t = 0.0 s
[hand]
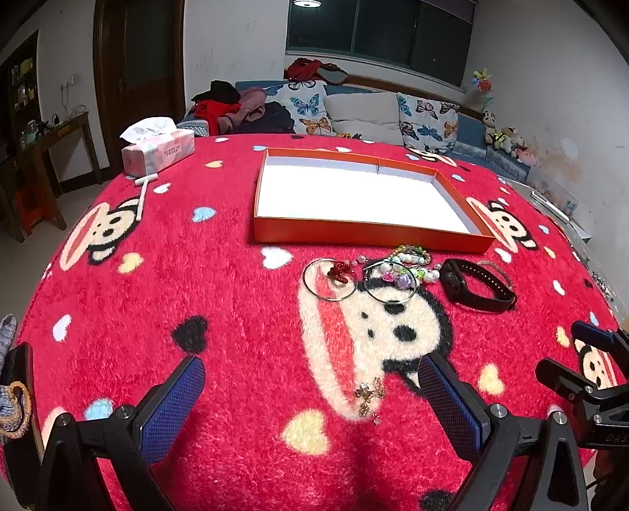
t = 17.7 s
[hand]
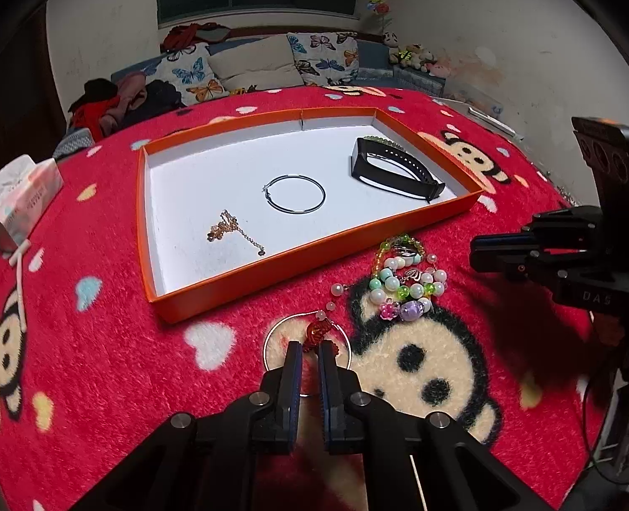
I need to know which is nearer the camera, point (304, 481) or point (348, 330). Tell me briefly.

Closer: point (304, 481)

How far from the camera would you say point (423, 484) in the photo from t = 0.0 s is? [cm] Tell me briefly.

10.5 cm, roughly.

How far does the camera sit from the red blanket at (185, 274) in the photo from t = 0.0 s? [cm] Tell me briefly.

About 21.8 cm from the camera.

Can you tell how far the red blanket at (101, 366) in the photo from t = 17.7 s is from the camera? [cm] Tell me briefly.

Roughly 11.1 cm.

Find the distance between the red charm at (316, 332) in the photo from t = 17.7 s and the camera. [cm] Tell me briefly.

Roughly 13.9 cm.

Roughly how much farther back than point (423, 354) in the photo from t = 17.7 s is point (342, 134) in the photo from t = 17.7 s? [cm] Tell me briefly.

15.6 cm behind.

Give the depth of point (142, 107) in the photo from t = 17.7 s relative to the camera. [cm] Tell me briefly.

94.3 cm, roughly.

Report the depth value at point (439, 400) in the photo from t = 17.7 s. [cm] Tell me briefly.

Somewhere near 12.1 cm.

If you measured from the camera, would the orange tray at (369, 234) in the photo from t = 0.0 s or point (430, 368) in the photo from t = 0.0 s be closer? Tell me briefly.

Point (430, 368) in the photo from t = 0.0 s sits closer.

